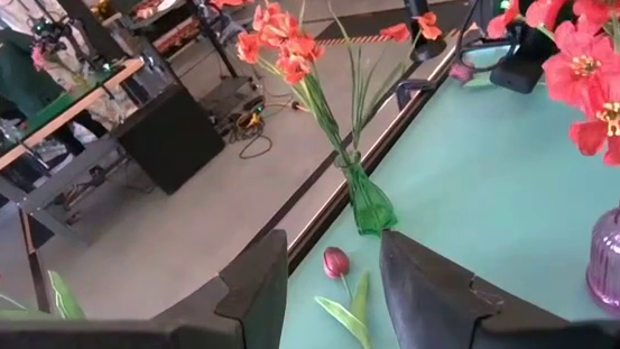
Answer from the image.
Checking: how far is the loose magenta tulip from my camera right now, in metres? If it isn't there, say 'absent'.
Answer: Approx. 0.49m
